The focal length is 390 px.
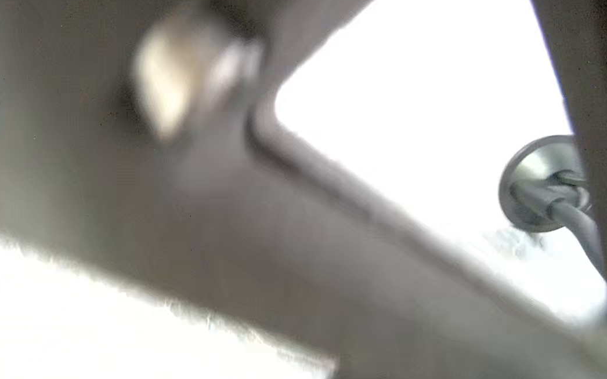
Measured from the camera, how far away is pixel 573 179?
359mm

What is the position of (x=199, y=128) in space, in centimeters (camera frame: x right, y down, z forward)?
(-0.8, -0.4, 2.9)

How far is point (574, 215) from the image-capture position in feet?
1.049

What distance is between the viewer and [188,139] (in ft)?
0.094

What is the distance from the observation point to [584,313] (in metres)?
0.051

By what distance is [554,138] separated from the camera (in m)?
0.384

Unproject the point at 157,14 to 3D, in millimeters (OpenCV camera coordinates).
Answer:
(-10, -11, 26)

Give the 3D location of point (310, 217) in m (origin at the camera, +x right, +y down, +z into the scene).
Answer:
(0.000, 0.002, 0.034)

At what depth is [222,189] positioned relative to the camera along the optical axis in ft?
0.098

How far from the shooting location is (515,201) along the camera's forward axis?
349 mm

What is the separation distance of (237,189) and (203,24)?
12 mm

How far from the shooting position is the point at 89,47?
0.026 metres

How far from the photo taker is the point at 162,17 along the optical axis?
2.6 cm
